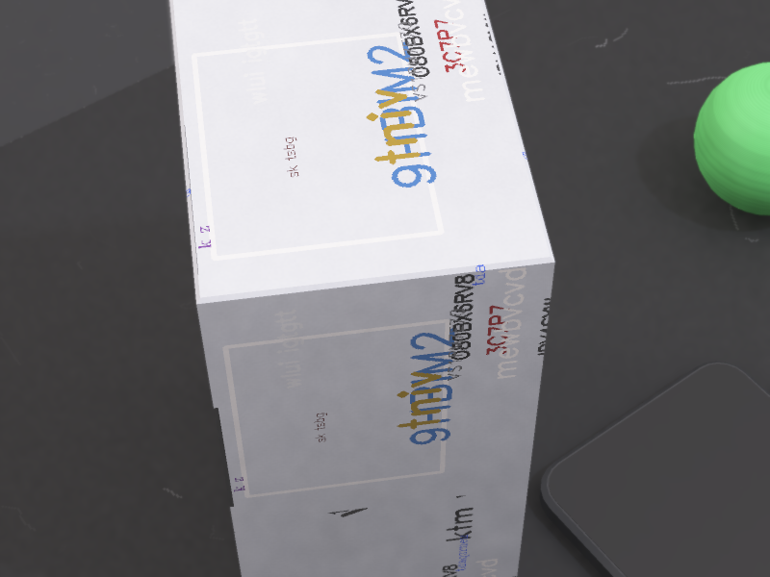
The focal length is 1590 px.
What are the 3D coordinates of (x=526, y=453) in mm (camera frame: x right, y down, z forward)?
(31, 36, 351)

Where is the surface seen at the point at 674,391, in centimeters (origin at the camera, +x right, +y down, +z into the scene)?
(8.1, 2.9, 44.6)

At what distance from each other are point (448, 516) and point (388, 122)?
0.099 metres

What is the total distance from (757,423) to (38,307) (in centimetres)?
21.2

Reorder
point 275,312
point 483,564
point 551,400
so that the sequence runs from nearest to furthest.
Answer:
point 275,312, point 483,564, point 551,400

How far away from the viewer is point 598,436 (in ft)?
1.435

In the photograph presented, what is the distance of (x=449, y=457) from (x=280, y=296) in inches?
2.82

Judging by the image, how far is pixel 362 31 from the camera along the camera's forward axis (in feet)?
1.106

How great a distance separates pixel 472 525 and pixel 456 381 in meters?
0.060

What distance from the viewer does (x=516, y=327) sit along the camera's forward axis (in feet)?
1.028

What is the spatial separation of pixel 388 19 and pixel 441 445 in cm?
9.2

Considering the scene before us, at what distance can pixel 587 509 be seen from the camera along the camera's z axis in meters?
0.423

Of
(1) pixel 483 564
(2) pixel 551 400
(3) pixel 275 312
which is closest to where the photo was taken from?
(3) pixel 275 312

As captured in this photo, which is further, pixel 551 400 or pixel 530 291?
pixel 551 400

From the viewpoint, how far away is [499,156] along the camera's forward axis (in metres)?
0.314

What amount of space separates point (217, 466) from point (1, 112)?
1.050m

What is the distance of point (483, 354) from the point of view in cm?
31.9

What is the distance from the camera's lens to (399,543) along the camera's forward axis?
0.375 metres

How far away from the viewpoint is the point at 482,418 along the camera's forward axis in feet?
1.107

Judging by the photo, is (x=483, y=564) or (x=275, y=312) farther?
(x=483, y=564)

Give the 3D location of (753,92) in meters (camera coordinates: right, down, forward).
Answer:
(0.108, -0.058, 0.468)

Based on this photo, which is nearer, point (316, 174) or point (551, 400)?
point (316, 174)

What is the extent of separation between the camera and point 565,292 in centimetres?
47.9
